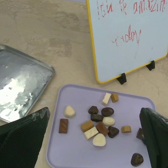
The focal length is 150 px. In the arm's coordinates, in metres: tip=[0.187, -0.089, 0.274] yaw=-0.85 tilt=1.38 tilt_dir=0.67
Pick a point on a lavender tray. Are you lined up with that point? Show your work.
Lavender tray: pixel (70, 154)
Where the gripper would land, going straight down: (72, 149)
Gap right in the image: about -0.001 m
Gap up in the image: about -0.011 m
Image right, in the arm's axes = (cos(yaw), sin(yaw)) = (cos(-0.85), sin(-0.85)) = (0.660, -0.751)
Image up, in the arm's axes = (-sin(yaw), cos(yaw)) = (0.751, 0.660)
Move = gap right * image right + gap up * image up = -0.001 * (0.660, -0.751) + (-0.011) * (0.751, 0.660) = (-0.009, -0.007) m
New position = tip + move = (0.187, -0.089) + (-0.009, -0.007) = (0.178, -0.096) m
Length of the move = sqrt((-0.009)^2 + (-0.007)^2) = 0.011 m
Lined up (within 0.02 m)? 0.011 < 0.02, so yes
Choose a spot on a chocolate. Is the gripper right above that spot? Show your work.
Chocolate: pixel (98, 125)
Where the gripper would land, going straight down: (72, 149)
Gap right in the image: about 0.061 m
Gap up in the image: about 0.058 m
Image right, in the arm's axes = (cos(yaw), sin(yaw)) = (cos(-0.85), sin(-0.85)) = (0.660, -0.751)
Image up, in the arm's axes = (-sin(yaw), cos(yaw)) = (0.751, 0.660)
Move = gap right * image right + gap up * image up = 0.061 * (0.660, -0.751) + 0.058 * (0.751, 0.660) = (0.084, -0.008) m
New position = tip + move = (0.187, -0.089) + (0.084, -0.008) = (0.271, -0.097) m
Length of the move = sqrt(0.084^2 + (-0.008)^2) = 0.084 m
Lined up (within 0.02 m)? 0.084 >= 0.02, so no
